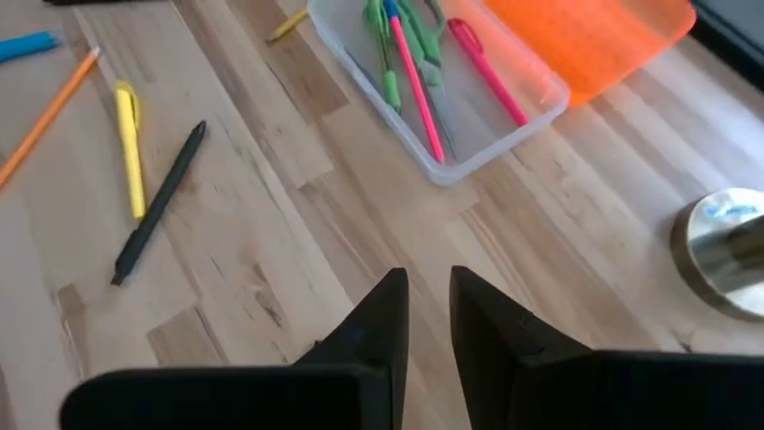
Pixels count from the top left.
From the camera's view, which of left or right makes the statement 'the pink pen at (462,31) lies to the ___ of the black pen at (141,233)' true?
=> Right.
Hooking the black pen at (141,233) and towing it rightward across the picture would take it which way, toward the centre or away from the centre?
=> Toward the centre.
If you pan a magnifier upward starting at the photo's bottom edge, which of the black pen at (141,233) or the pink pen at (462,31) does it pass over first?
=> The black pen.
